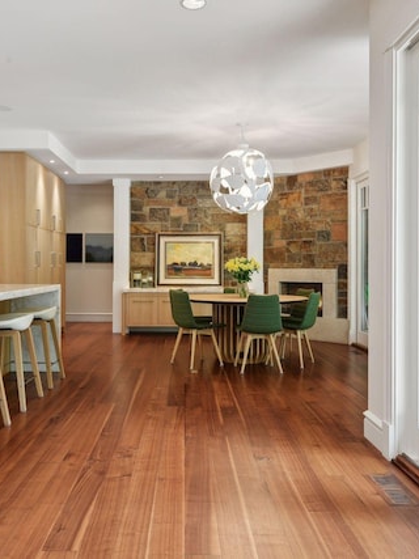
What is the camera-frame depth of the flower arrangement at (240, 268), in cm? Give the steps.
Opposite edges: (224, 269), (259, 269)
Actual size across the view ≈ 39.3 cm
Size in pixels = 259 − 224 = 35 px
Focal length ≈ 550 px
Depth = focal length × actual size / size in pixels = 550 × 39.3 / 35 = 617.6 cm
